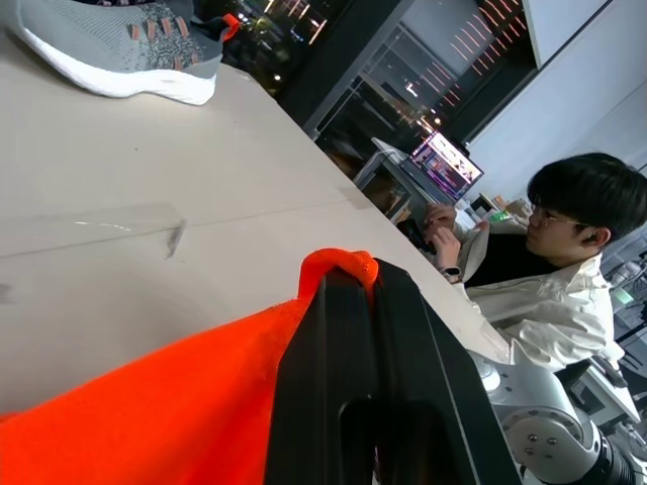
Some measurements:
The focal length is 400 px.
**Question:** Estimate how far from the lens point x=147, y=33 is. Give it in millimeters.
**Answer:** 413 millimetres.

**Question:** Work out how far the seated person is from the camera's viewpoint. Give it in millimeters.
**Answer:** Its depth is about 886 millimetres.

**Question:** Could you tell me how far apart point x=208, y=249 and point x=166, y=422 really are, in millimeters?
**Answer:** They're about 236 millimetres apart.

